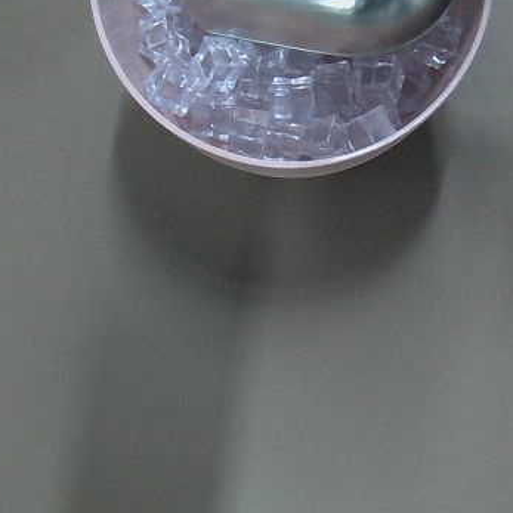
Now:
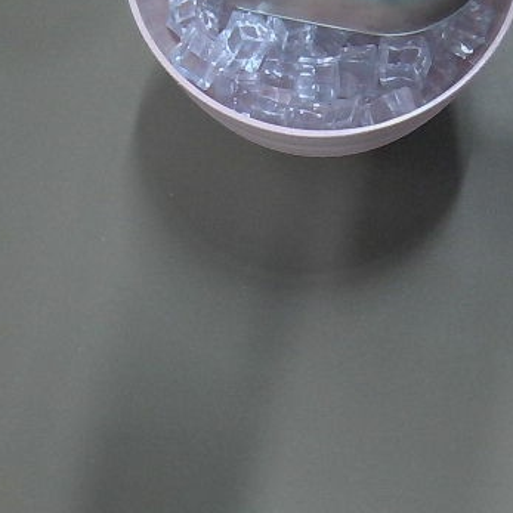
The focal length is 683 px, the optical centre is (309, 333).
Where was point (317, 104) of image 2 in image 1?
[293, 124]
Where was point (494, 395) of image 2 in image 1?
[480, 395]
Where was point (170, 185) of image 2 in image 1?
[152, 206]
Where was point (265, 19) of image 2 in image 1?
[236, 42]
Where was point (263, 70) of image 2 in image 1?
[238, 91]
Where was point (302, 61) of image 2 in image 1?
[276, 82]
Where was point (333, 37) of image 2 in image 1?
[306, 57]
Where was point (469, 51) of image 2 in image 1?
[441, 61]
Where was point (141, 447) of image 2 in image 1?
[143, 466]
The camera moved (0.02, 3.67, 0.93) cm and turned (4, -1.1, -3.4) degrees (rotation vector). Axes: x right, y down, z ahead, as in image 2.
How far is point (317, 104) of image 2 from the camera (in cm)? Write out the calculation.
Same point in image 1: (293, 124)
Lens distortion: small
With the camera's turn undone = (293, 124) rotated by (-4, 1.1, 3.4) degrees = (317, 175)
Shift in y = 175 − 104 = 71 px
Pixels from centre = 175 − 333 = -158 px
Depth = (focal length × move down − pixels from centre × move ahead) / shift = (683 × 3.67 − (-158) × 0.93) / 71 = (2506.61 − (-146.94)) / 71 = 2653.55 / 71 = 37.4 cm
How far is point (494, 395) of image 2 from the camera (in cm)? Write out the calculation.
Same point in image 1: (480, 395)
Lens distortion: small
With the camera's turn undone = (480, 395) rotated by (-4, 1.1, 3.4) degrees = (490, 454)
Shift in y = 454 − 395 = 59 px
Pixels from centre = 454 − 333 = 121 px
Depth = (focal length × move down − pixels from centre × move ahead) / shift = (683 × 3.67 − 121 × 0.93) / 59 = (2506.61 − 112.53) / 59 = 2394.08 / 59 = 40.6 cm
